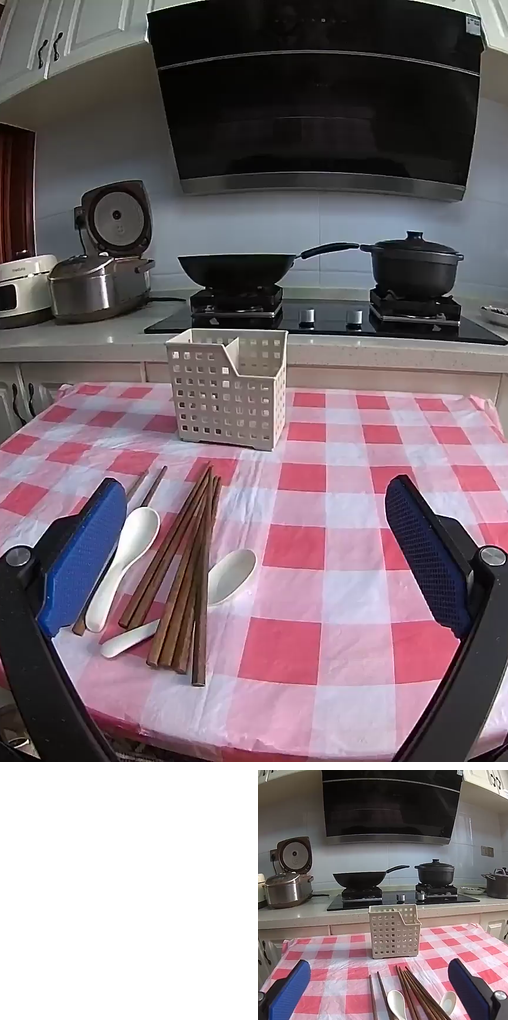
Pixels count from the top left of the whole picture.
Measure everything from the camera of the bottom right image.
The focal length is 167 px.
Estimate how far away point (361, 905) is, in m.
0.79
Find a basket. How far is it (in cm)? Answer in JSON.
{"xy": [395, 934], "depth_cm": 47.1}
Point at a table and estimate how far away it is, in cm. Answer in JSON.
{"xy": [337, 953], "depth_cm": 53.6}
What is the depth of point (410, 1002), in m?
0.31
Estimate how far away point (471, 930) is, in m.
0.66
